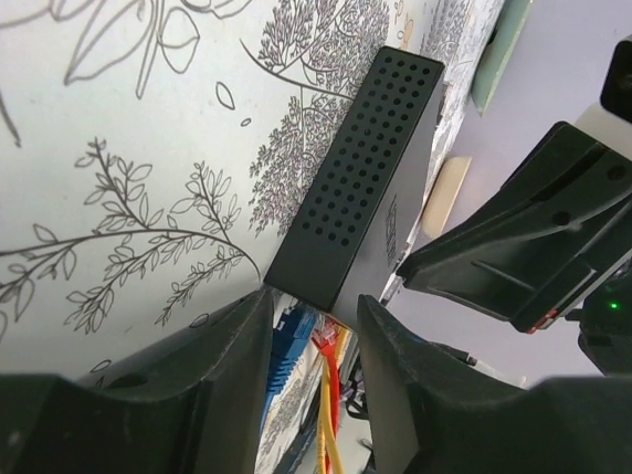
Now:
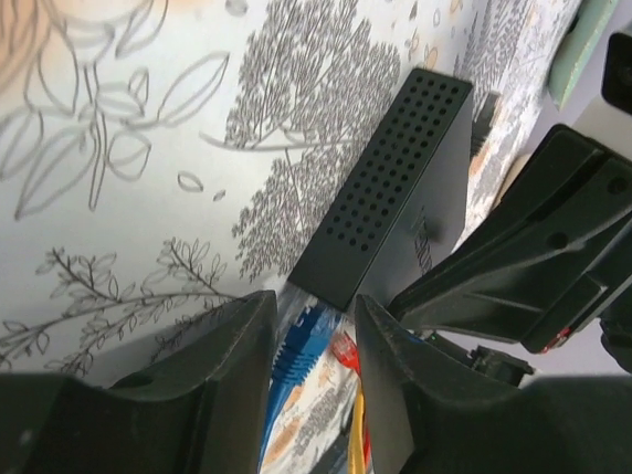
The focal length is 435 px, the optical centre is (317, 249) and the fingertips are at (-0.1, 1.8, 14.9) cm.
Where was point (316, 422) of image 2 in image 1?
[283, 417]
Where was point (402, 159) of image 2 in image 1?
[383, 134]
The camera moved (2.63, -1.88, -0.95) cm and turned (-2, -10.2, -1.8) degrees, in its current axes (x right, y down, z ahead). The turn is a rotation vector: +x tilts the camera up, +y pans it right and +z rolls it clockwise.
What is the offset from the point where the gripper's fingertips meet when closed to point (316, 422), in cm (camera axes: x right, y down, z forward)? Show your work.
Same point in image 1: (283, 417)
Lens distortion: small
With the camera's turn undone = (283, 417) rotated by (2, 10.2, 1.8) degrees = (356, 400)
Disparity in x = 356 − 316 = 40 px
Pixels from centre = 356 − 317 = 39 px
Depth = (focal length × move right − pixels from centre × move ahead) / disparity = (435 × 2.63 − 39 × (-0.95)) / 40 = (1144.05 − (-37.05)) / 40 = 1181.1 / 40 = 29.5 cm
Right of the camera = (x − centre x) × depth / focal length = (316 − 317) × 29.5 / 435 = -0.1 cm
Down from the camera = (y − centre y) × depth / focal length = (422 − 249) × 29.5 / 435 = 11.7 cm
From the fingertips = (right, down, depth) − fingertips = (-0.1, 11.7, 29.5) − (-0.1, 1.8, 14.9) = (0.0, 9.9, 14.6) cm
Between the fingers? no
